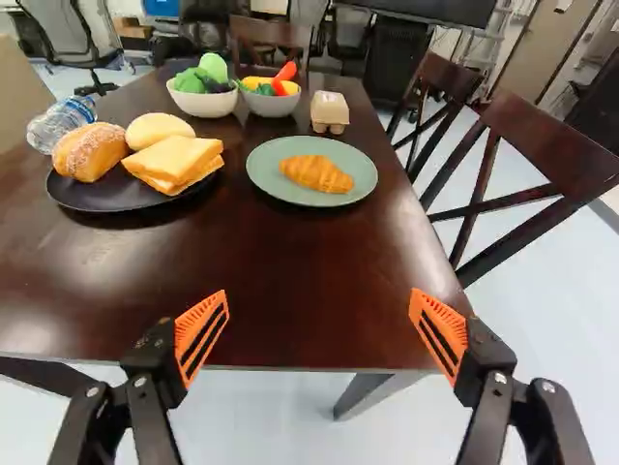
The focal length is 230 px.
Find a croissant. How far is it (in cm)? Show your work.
Location: (315, 173)
Endpoints: (280, 161), (353, 182)
Size in the image = √((353 - 280)² + (182 - 161)²) = 76 px
Actual size ≈ 13.8 cm
Depth = focal length × actual size / size in the image = 230 × 13.8 / 76 = 41.8 cm
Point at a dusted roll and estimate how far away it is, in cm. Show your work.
Location: (88, 153)
Endpoints: (59, 174), (120, 126)
Size in the image = √((120 - 59)² + (174 - 126)²) = 78 px
Actual size ≈ 12.5 cm
Depth = focal length × actual size / size in the image = 230 × 12.5 / 78 = 36.9 cm
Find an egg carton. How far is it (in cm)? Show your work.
Location: (330, 114)
Endpoints: (309, 112), (348, 112)
Size in the image = 348 - 309 = 39 px
Actual size ≈ 9.6 cm
Depth = focal length × actual size / size in the image = 230 × 9.6 / 39 = 56.6 cm
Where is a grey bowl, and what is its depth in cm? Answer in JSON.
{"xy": [267, 107], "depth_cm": 57.9}
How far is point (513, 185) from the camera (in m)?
2.085
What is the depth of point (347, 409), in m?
0.616
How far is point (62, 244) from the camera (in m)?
0.286
